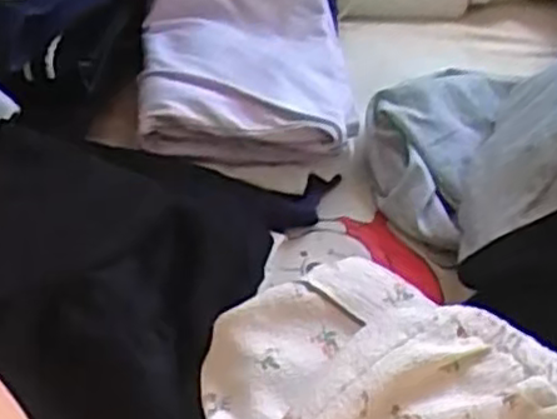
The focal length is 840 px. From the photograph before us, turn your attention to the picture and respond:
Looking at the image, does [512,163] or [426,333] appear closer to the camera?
[426,333]

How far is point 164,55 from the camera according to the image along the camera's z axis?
0.578 m

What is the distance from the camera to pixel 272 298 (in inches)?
15.81

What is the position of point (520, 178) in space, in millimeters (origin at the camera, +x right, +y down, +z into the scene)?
(148, -19, 515)

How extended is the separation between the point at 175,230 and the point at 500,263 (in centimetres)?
20.2

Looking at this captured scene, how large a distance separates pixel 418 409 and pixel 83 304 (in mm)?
160

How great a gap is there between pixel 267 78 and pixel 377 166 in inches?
3.90

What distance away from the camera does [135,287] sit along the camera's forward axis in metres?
0.434

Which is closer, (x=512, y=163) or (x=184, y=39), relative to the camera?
(x=512, y=163)

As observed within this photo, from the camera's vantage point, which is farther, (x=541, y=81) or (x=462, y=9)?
(x=462, y=9)

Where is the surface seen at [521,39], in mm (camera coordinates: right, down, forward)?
(214, -150, 740)

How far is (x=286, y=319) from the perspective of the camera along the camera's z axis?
0.397m

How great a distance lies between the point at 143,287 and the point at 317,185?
179 mm

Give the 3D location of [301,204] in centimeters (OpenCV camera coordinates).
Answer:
(1.5, -0.3, 56.3)

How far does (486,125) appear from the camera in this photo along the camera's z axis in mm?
602

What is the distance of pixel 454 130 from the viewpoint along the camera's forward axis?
1.926 feet

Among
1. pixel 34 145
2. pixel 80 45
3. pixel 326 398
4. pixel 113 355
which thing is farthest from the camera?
pixel 80 45

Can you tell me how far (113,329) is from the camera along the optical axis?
1.316ft

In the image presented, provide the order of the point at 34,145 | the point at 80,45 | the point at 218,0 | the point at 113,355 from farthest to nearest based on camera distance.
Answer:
the point at 218,0 → the point at 80,45 → the point at 34,145 → the point at 113,355

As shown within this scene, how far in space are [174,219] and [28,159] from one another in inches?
3.98

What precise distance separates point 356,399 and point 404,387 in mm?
25

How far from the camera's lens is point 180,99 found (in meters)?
0.541

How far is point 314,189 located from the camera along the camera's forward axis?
0.575 m
